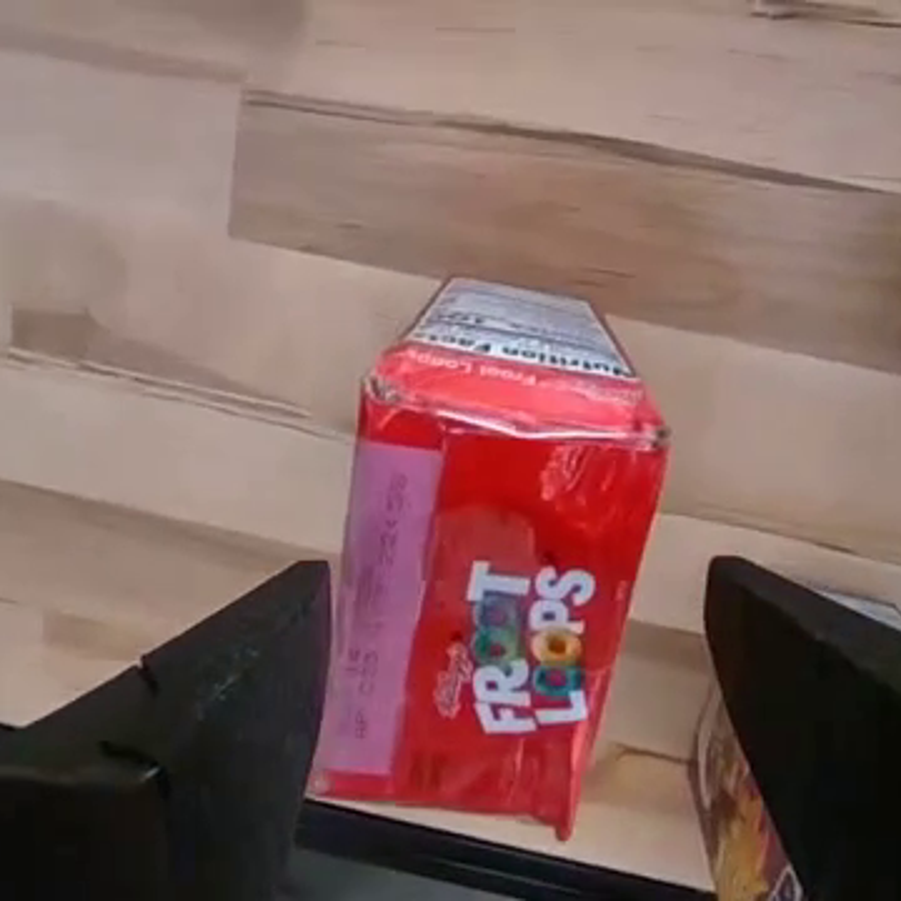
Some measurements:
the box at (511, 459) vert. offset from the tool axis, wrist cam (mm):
18 up
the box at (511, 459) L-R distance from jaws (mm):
2 left
